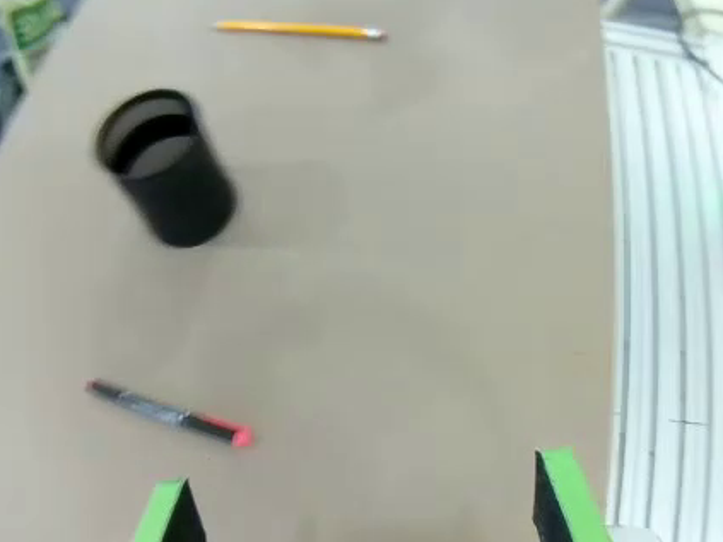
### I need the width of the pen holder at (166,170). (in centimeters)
6.9 cm.

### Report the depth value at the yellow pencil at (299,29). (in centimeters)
57.5 cm.

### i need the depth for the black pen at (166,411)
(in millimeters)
431 mm.

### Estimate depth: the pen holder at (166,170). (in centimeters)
40.6 cm.

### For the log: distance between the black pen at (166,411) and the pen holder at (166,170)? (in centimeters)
17.1 cm.

